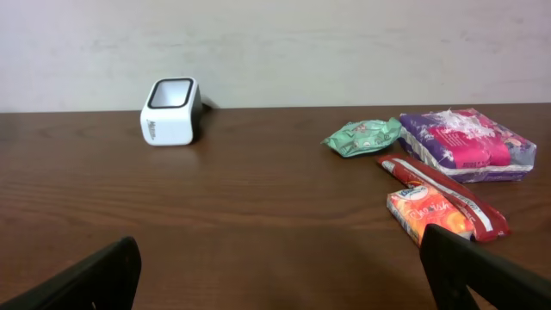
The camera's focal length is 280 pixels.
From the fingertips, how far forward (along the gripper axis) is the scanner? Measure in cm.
37.0

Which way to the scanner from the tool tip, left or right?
left

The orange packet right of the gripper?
yes

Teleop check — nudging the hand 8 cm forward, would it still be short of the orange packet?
yes

